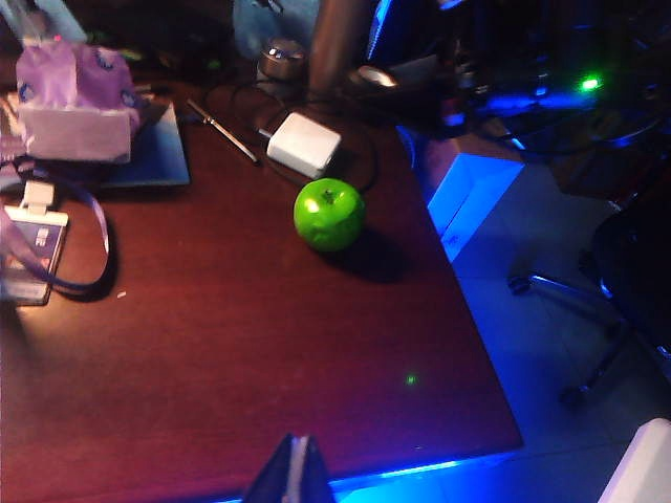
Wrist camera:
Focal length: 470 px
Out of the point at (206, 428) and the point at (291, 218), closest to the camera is the point at (206, 428).
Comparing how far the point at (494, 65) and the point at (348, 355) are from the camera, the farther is the point at (348, 355).
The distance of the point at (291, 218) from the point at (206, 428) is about 10.4 inches.
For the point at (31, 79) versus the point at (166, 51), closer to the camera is the point at (31, 79).
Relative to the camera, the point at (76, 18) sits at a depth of 25.9 inches.
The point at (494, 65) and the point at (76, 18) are 22.8 inches apart.
